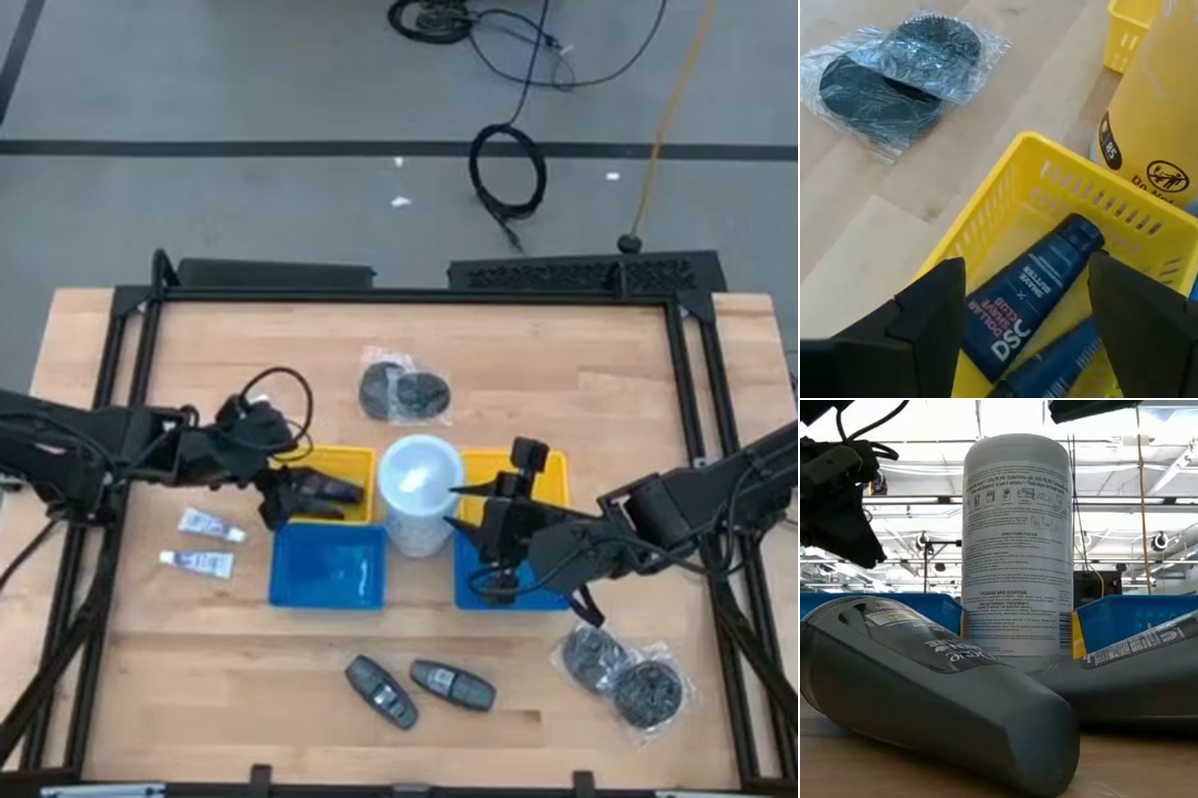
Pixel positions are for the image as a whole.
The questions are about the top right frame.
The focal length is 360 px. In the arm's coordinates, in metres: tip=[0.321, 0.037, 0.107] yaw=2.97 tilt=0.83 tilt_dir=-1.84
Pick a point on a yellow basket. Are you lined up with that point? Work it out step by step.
Yellow basket: at (1155, 226)
Going straight down, the gripper lands at: (992, 321)
Error right in the picture ≈ 0.086 m
Error up in the picture ≈ 0.046 m
Picture right, in the arm's axes = (cos(yaw), sin(yaw)) = (cos(2.97), sin(2.97)) = (-0.985, 0.171)
Picture up, in the arm's axes = (-sin(yaw), cos(yaw)) = (-0.171, -0.985)
Move = error right · picture right + error up · picture up = 0.086 · (-0.985, 0.171) + 0.046 · (-0.171, -0.985) = (-0.093, -0.031) m
New position = tip + move = (0.321, 0.037) + (-0.093, -0.031) = (0.228, 0.006) m
Distance to move = √((-0.093)² + (-0.031)²) = 0.098 m
Lined up (within 0.02 m)? 0.098 ≥ 0.02, so no
